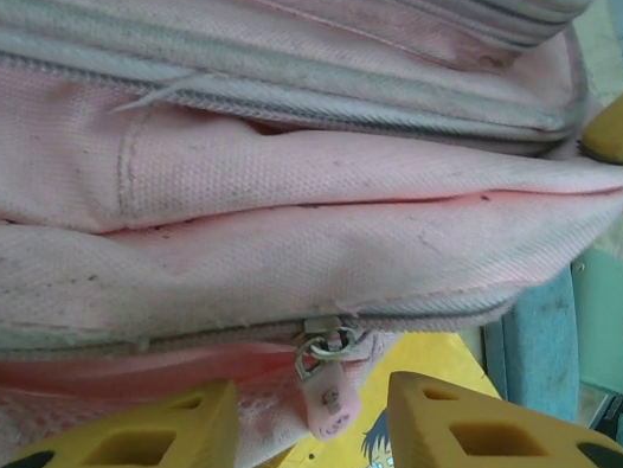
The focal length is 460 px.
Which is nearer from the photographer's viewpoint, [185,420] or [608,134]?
[185,420]

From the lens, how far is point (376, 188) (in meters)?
0.078

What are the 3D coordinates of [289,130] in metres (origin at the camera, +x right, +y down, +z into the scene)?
(-0.004, -0.019, 0.085)

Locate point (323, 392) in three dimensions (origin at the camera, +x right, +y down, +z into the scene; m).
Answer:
(0.003, 0.033, 0.096)

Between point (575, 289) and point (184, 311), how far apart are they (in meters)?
0.375

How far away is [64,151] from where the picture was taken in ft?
0.244

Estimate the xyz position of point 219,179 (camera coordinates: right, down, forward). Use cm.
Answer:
(-1.5, -0.9, 7.4)

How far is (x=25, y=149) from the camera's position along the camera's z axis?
7.4 cm

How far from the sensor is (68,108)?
0.076 m

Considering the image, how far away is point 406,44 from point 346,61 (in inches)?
0.88

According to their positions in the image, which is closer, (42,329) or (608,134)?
(42,329)

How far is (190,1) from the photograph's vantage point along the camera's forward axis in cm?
7.7

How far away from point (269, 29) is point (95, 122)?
0.111ft

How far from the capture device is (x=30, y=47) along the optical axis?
0.223ft

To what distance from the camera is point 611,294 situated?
0.379 metres

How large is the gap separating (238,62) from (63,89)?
3.0 cm

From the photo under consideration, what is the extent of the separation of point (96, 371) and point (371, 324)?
5.7 centimetres

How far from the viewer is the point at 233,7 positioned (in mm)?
81

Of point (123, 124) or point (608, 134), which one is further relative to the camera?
point (608, 134)

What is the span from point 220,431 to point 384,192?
0.048 metres

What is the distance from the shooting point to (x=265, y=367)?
10.7 cm
